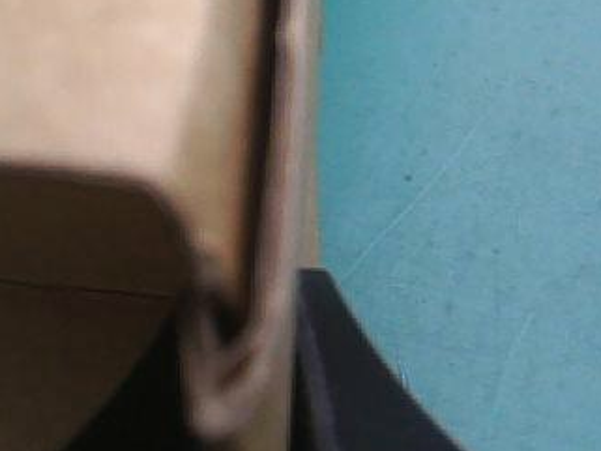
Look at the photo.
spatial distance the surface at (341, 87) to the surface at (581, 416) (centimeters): 11.1
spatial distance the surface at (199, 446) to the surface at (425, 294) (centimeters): 17.5
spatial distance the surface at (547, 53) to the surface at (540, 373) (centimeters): 9.7
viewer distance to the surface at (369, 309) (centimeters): 25.1
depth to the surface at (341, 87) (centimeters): 27.9
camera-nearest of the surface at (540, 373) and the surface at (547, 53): surface at (540, 373)
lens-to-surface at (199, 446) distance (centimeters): 8.2
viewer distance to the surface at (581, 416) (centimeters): 23.7
